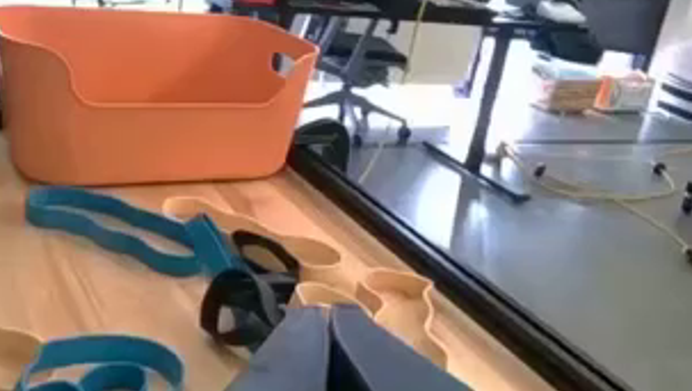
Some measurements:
Distance from camera: which is greater, the surface at column 74, row 188 or the surface at column 444, row 110?
Answer: Farther: the surface at column 444, row 110
Distance from camera: which is greater, the surface at column 540, row 142 or the surface at column 656, row 248?
Answer: Farther: the surface at column 540, row 142
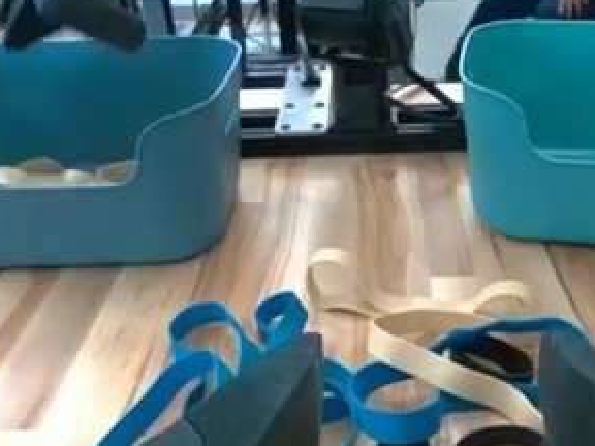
Distance from camera: which is greater, the surface at column 38, row 207 or the surface at column 149, row 85?
Answer: Farther: the surface at column 149, row 85
Distance from camera: which is greater, the surface at column 228, row 347 or the surface at column 372, row 250?
Answer: Farther: the surface at column 372, row 250
